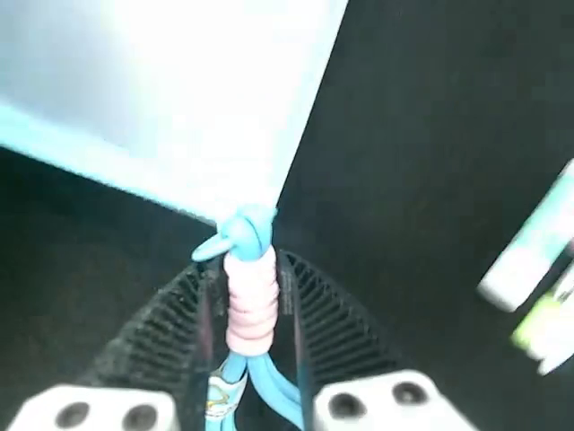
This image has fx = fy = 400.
### How far do you reckon the stationery at <530, 260> is from the point at <80, 16>?
approx 9.4 inches

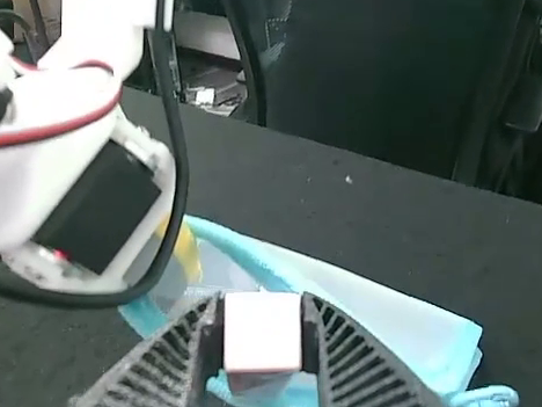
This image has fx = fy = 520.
### How far do you reckon the point at <470, 6> is from the point at <304, 356>?
approx 24.1 inches

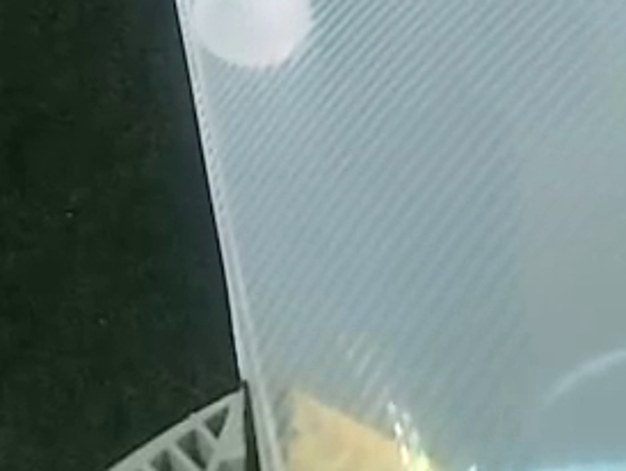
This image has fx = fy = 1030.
### How far do you reckon the point at <154, 37> is from the point at <23, 170>?
approx 2.0 inches

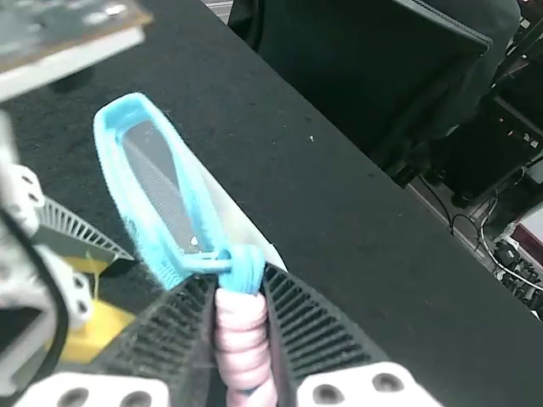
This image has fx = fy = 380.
### How far do you reckon the point at <316, 326> is from the point at <153, 84>?
approx 16.2 inches

